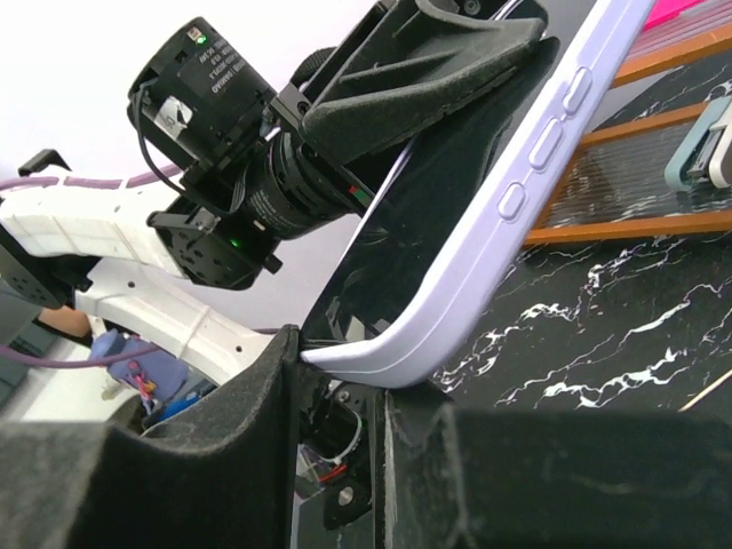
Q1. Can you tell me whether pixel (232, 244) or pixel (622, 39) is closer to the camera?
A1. pixel (622, 39)

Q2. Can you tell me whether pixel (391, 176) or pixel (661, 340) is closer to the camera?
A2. pixel (391, 176)

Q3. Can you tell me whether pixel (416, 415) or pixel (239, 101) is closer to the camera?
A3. pixel (416, 415)

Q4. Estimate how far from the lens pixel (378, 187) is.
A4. 18.3 centimeters

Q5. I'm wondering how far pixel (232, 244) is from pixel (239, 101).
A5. 8.3 centimeters

